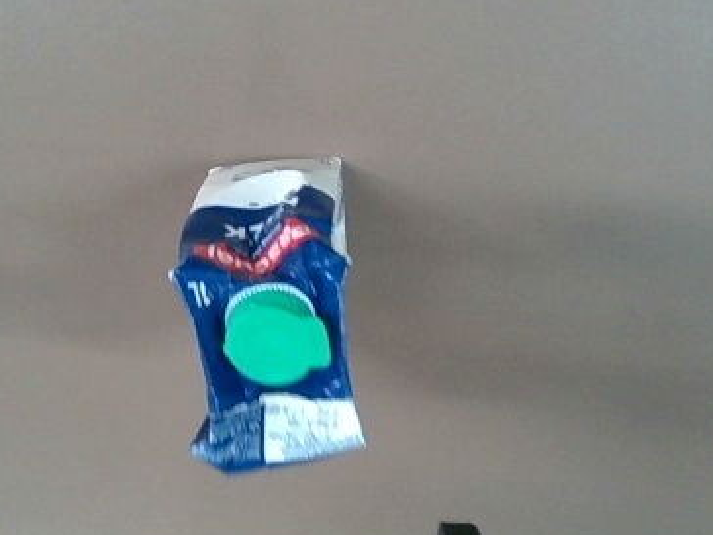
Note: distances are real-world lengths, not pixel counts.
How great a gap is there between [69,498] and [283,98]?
0.986ft

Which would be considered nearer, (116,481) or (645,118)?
(645,118)

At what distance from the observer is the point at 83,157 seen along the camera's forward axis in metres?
0.419

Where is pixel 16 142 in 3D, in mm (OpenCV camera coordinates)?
(-194, -72, 415)

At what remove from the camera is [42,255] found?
43.6 cm

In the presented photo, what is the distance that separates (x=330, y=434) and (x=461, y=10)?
0.244 meters

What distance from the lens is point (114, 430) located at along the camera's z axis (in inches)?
18.70

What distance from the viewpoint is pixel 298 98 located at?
0.413m

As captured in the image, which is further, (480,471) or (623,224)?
(480,471)

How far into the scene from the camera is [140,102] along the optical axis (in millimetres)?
411

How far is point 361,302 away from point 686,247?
18.5 centimetres

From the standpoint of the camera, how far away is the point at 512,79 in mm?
415

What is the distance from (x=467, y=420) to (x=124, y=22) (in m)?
0.308

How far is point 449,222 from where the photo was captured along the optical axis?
43.8cm

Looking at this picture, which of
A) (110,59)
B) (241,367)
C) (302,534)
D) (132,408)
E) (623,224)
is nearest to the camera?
(241,367)

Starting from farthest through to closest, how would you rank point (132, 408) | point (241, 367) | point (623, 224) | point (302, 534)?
point (302, 534) → point (132, 408) → point (623, 224) → point (241, 367)

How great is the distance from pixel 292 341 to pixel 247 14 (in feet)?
0.718

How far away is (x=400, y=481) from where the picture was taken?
49.1 cm

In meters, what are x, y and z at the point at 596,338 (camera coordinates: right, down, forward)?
(0.140, 0.041, 0.463)

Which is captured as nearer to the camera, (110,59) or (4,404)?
(110,59)

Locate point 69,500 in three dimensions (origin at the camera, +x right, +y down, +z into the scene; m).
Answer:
(-0.193, 0.157, 0.491)

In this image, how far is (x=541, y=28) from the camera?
40.7cm

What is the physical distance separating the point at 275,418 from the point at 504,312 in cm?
22.4
